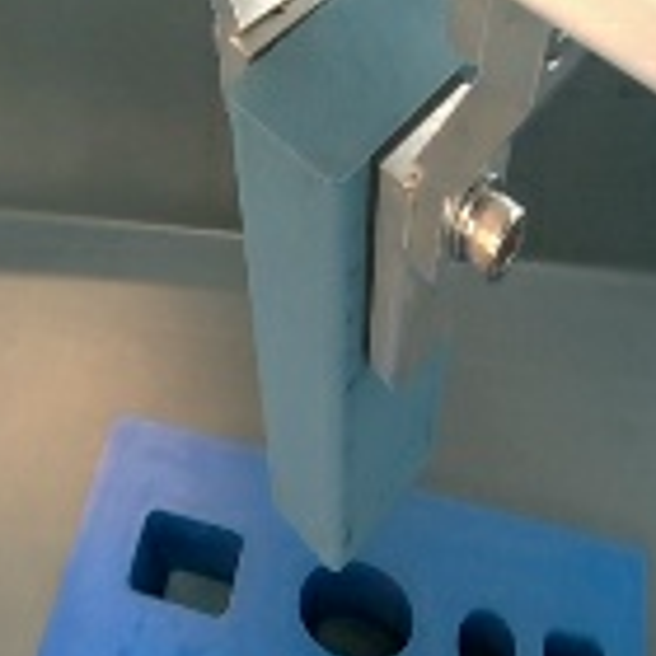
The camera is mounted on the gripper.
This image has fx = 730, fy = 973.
From the camera, how far is the point at (77,325)? Report lengths in cm.
40.7

how far between the point at (597,175) and the bar near (330,353)
Report lengths in cm.
28.9

Which is the more distant of the bar near (330,353) and the point at (484,517)?
point at (484,517)

Which is nearer in depth, the point at (72,119) or the point at (344,63)?
point at (344,63)

distance camera the point at (597,175)
Report lengths in cm.
38.9

